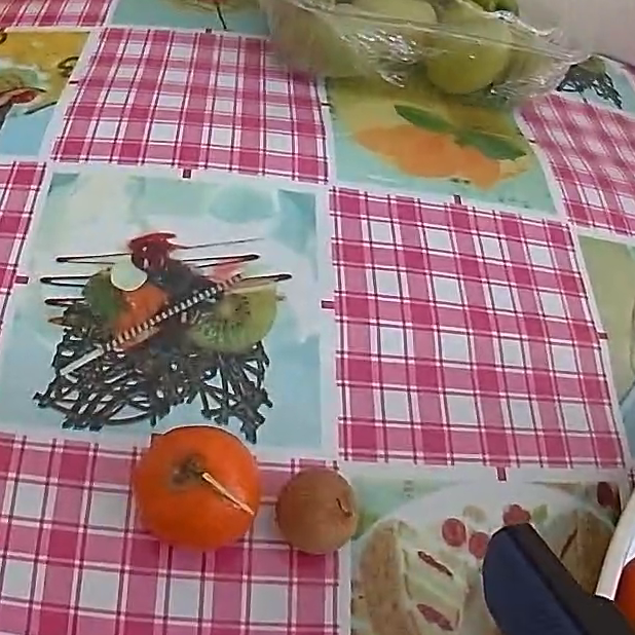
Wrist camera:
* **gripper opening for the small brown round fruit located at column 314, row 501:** 2.5 centimeters.
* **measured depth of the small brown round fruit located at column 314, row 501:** 18.1 centimeters.
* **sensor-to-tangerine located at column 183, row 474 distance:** 17.1 centimeters.
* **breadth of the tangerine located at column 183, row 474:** 3.7 centimeters.
